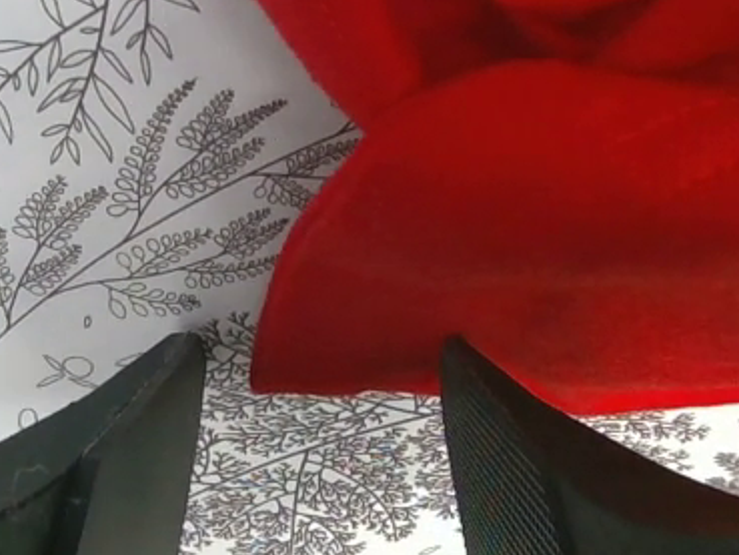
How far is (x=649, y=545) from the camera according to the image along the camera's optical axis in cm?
5.4

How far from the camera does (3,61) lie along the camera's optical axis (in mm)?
112

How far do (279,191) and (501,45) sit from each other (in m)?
0.04

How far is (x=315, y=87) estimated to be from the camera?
0.389 ft

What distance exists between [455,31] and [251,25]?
30 millimetres

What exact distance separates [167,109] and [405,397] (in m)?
0.08

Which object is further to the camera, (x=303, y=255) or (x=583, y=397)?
(x=583, y=397)

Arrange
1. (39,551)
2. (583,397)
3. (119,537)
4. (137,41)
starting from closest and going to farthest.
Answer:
(39,551)
(119,537)
(137,41)
(583,397)

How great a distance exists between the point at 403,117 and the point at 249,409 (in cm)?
8.6

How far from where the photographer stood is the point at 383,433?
0.17 meters

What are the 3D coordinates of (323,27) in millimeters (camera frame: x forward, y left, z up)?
(91, 5, 29)

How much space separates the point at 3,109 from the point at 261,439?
0.278 feet

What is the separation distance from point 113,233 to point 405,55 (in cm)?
6.4

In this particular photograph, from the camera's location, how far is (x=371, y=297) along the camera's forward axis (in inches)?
5.24

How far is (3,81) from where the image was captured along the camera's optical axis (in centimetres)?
11.4

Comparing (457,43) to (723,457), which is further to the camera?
(723,457)

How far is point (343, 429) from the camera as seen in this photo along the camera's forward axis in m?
0.17

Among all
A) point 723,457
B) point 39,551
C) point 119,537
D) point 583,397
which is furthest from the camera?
point 723,457

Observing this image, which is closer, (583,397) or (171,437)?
(171,437)

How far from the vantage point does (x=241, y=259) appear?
137mm

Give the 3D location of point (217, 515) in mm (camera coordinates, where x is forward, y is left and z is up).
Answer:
(181, 35, -55)

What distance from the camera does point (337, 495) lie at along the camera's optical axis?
17.9 centimetres

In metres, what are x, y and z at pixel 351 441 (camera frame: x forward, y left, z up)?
(0.168, 0.004, -0.035)
